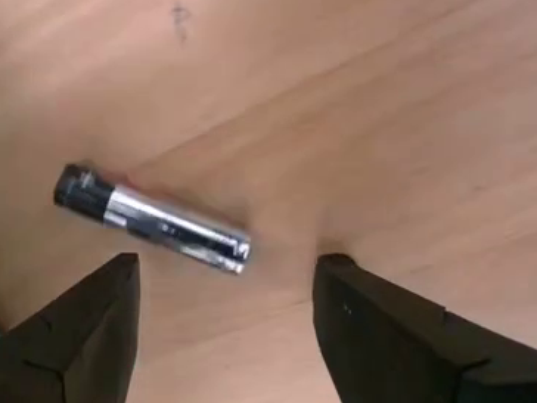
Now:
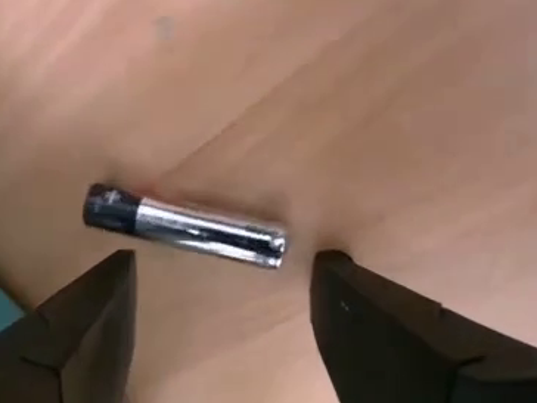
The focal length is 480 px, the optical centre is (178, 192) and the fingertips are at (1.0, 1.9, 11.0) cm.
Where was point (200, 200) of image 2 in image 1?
[176, 195]
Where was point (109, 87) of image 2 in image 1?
[109, 65]
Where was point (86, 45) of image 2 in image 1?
[95, 17]
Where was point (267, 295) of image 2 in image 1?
[222, 300]
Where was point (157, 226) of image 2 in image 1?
[127, 216]
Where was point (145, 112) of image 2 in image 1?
[140, 97]
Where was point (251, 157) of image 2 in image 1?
[234, 159]
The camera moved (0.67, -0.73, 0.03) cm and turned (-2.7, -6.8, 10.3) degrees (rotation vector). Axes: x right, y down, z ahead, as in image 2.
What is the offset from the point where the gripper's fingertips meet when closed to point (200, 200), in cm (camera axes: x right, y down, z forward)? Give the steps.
Match in image 1: (176, 195)
Lens distortion: small
With the camera's turn undone = (176, 195) rotated by (2.7, 6.8, -10.3) degrees = (231, 168)
Shift in y = 168 - 200 = -32 px
Pixels from centre = 168 - 192 = -24 px
Depth = (focal length · move down - pixels from centre · move ahead) / shift = (480 · (-0.73) - (-24) · 0.03) / (-32) = (-350.4 - (-0.72)) / (-32) = -349.68 / (-32) = 10.9 cm
Right of the camera = (x - centre x) · depth / focal length = (200 - 178) · 10.9 / 480 = 0.5 cm
Down from the camera = (y - centre y) · depth / focal length = (200 - 192) · 10.9 / 480 = 0.2 cm
From the fingertips = (right, down, depth) - fingertips = (0.5, 0.2, 10.9) - (1.0, 1.9, 11.0) = (-0.5, -1.7, -0.1) cm
Between the fingers? maybe
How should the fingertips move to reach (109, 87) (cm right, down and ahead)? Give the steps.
Match in image 1: (109, 65)
Lens distortion: small
With the camera's turn undone = (109, 65) rotated by (2.7, 6.8, -10.3) degrees = (142, 52)
Shift in y = 52 - 87 = -35 px
Pixels from centre = 52 - 192 = -140 px
Depth = (focal length · move down - pixels from centre · move ahead) / shift = (480 · (-0.73) - (-140) · 0.03) / (-35) = (-350.4 - (-4.2)) / (-35) = -346.2 / (-35) = 9.9 cm
Right of the camera = (x - centre x) · depth / focal length = (109 - 178) · 9.9 / 480 = -1.4 cm
Down from the camera = (y - centre y) · depth / focal length = (87 - 192) · 9.9 / 480 = -2.2 cm
From the fingertips = (right, down, depth) - fingertips = (-1.4, -2.2, 9.9) - (1.0, 1.9, 11.0) = (-2.4, -4.1, -1.1) cm
Between the fingers? no
